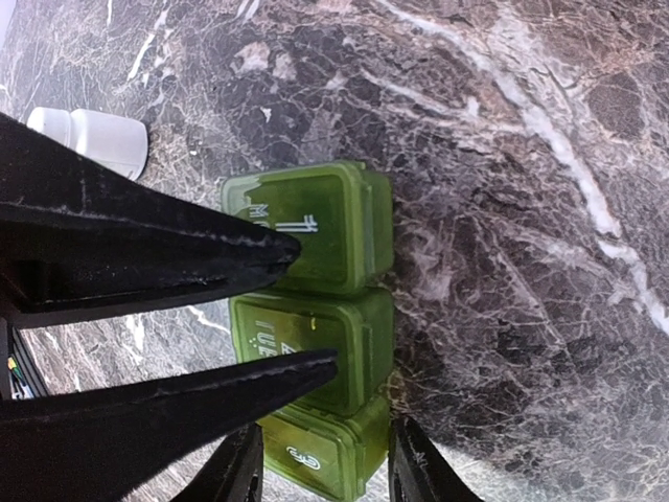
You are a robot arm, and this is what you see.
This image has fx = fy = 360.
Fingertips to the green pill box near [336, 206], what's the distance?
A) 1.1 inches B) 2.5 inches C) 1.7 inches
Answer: B
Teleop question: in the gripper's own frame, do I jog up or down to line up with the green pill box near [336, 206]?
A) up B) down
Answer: A
